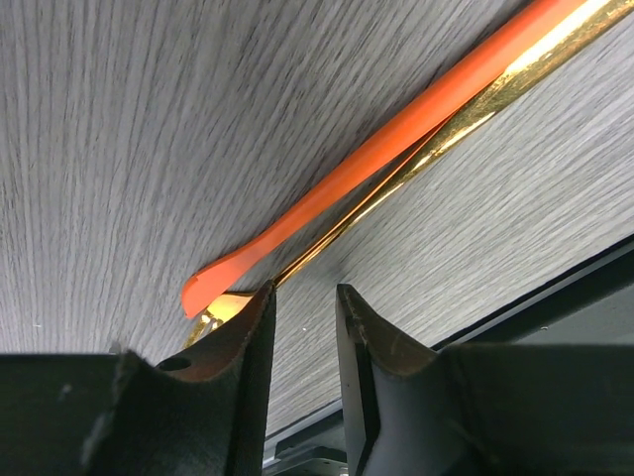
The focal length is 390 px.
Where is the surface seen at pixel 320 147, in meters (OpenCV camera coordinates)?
(0.001, -0.025, 0.107)

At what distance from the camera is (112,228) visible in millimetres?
139

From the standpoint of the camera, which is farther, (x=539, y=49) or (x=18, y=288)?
(x=18, y=288)

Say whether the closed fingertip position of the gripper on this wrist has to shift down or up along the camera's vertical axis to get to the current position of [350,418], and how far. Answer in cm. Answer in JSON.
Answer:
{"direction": "down", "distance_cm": 2.6}

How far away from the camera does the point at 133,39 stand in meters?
0.089

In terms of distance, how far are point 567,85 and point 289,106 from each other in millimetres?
66

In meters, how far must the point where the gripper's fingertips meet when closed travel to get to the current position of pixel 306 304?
0.020

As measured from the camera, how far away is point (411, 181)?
11.4cm

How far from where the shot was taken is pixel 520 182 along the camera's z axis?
111mm

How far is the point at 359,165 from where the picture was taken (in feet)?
0.344

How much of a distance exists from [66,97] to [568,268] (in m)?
0.165

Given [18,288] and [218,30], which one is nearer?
[218,30]

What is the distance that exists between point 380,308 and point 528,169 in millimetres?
82

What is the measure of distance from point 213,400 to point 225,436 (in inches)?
0.60

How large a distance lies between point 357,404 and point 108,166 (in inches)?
3.88

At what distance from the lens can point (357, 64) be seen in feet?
0.292

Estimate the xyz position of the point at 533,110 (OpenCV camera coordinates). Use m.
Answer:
(0.053, -0.032, 0.095)

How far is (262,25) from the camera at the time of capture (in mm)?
84

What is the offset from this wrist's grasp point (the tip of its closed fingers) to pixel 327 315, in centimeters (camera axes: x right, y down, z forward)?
(0.8, 1.5, 2.3)

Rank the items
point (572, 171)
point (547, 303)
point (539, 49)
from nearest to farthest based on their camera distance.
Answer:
point (539, 49) → point (572, 171) → point (547, 303)

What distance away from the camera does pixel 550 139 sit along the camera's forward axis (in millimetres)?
100

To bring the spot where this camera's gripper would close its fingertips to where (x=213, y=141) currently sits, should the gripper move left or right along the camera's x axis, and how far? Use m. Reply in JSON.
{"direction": "left", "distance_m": 0.026}

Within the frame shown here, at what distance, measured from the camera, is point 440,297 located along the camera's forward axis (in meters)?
0.156

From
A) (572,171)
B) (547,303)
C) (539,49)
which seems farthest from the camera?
(547,303)

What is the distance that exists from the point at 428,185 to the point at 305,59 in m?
0.050

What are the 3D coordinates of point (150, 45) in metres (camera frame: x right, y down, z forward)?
(-0.039, -0.045, 0.089)
